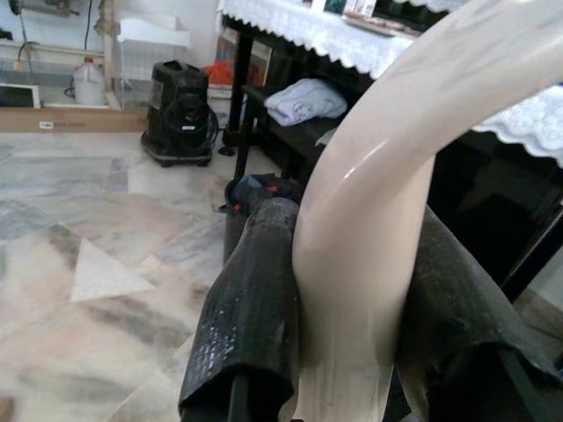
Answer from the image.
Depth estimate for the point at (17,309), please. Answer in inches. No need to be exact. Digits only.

34

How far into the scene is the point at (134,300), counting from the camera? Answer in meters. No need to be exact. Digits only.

0.95

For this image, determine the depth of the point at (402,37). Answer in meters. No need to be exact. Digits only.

0.88

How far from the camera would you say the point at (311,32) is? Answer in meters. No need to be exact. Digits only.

1.11

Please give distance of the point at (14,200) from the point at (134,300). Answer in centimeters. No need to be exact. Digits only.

58

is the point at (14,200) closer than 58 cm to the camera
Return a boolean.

false

